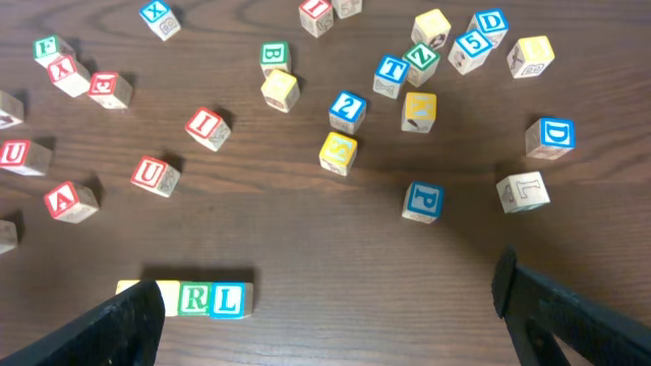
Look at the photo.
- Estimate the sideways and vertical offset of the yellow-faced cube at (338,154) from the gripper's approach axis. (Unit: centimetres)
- Move the gripper 1.4 cm right and 4.0 cm down.
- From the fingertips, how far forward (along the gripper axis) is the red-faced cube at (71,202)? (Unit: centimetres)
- Looks like 21.8 cm.
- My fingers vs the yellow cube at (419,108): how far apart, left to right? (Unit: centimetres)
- 9.7 cm right, approximately.
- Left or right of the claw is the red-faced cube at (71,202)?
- The answer is left.
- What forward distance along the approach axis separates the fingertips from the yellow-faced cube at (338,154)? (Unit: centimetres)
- Close to 23.7 cm.
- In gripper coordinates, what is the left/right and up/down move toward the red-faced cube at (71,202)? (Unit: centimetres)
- Aligning the claw with the red-faced cube at (71,202) in the gripper's frame takes 25.5 cm left and 8.6 cm down.
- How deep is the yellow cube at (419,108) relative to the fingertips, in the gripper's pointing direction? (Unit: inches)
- 10.4 in from the fingertips.
